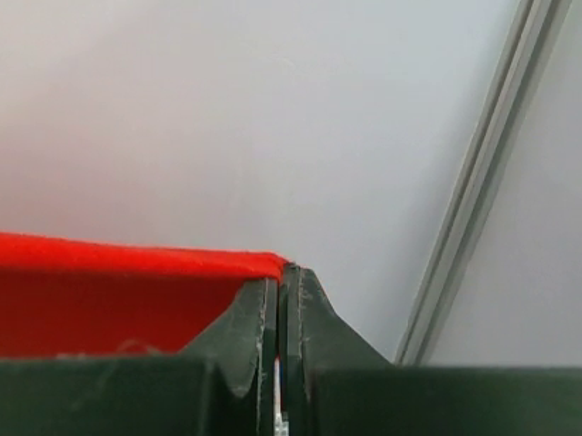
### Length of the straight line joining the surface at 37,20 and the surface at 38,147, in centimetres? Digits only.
11.2

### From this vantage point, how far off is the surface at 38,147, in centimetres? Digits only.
49.5

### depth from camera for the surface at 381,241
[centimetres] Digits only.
62.1

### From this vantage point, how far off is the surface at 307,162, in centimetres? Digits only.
55.1

